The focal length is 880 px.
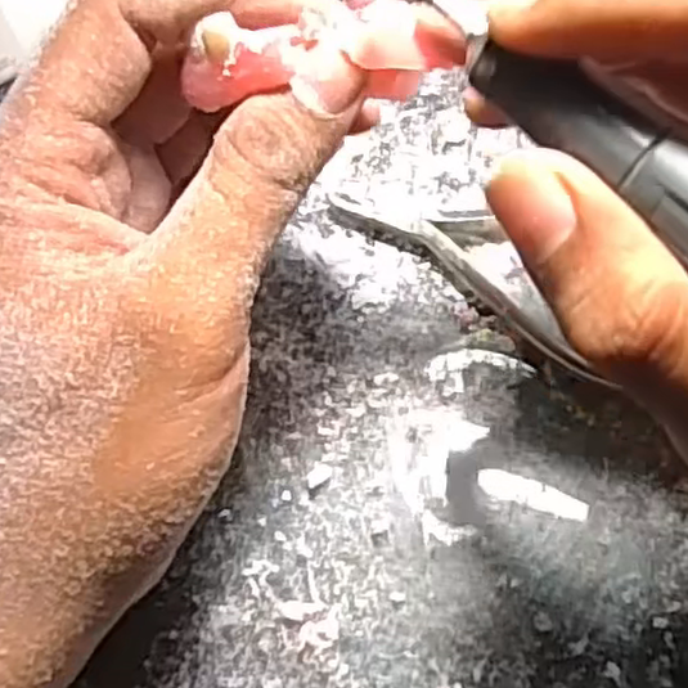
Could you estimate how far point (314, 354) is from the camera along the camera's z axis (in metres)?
0.267

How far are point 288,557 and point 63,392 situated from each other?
97 millimetres

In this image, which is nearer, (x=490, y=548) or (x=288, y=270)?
(x=490, y=548)

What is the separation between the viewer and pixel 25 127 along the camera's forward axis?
16.9 cm

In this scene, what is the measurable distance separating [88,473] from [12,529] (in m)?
0.017

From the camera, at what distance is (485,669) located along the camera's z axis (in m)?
0.228

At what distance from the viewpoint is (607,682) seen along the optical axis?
0.224 meters

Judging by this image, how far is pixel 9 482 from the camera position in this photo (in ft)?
0.554

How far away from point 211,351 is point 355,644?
0.101 m

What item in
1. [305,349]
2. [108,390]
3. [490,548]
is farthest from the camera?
[305,349]

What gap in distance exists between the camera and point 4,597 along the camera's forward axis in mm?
174

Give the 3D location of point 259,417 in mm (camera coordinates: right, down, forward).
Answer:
(-23, 19, 261)

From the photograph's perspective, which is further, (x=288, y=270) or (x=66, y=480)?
(x=288, y=270)

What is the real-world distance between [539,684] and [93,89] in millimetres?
172

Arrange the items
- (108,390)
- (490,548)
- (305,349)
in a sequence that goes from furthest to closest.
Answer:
(305,349) → (490,548) → (108,390)

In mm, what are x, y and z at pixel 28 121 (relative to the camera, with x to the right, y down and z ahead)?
(-59, -43, 169)

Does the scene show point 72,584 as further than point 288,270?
No

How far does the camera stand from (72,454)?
167mm

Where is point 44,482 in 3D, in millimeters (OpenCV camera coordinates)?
(-52, 23, 168)

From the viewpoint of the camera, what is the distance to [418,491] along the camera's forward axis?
247 mm

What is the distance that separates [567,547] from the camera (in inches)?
9.43

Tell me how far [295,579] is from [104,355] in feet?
0.329
